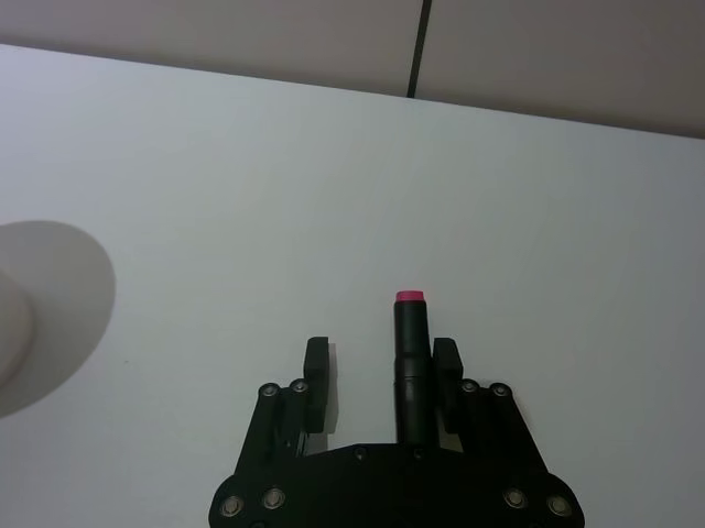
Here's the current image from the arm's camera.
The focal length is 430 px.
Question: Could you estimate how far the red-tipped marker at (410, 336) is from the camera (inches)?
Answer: 6.4

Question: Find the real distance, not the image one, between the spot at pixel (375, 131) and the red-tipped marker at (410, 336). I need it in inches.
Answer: 4.8

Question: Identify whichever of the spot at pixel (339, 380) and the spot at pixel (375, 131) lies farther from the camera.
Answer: spot at pixel (375, 131)

